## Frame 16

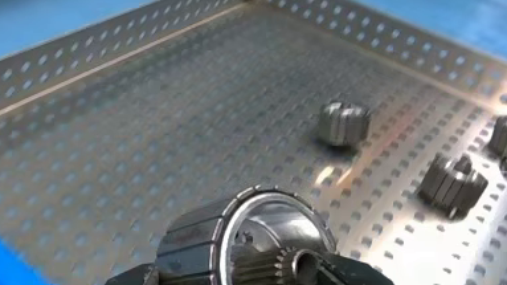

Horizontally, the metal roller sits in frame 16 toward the right.
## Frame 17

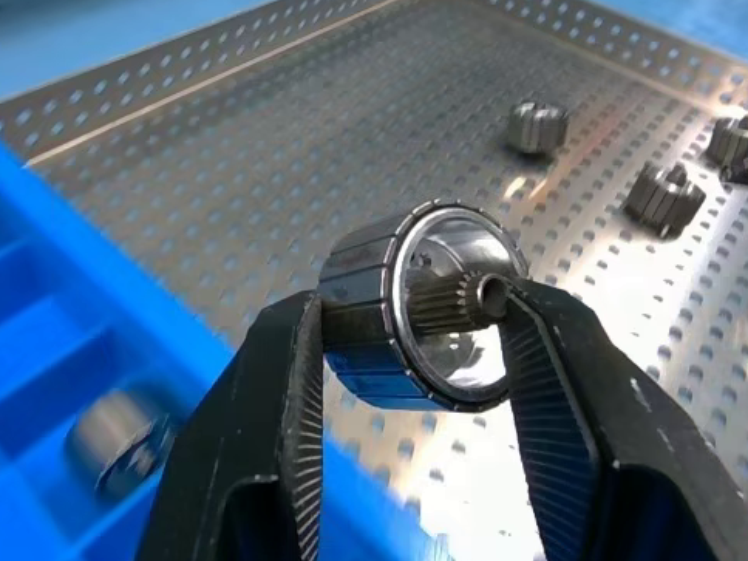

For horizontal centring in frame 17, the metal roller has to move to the left.
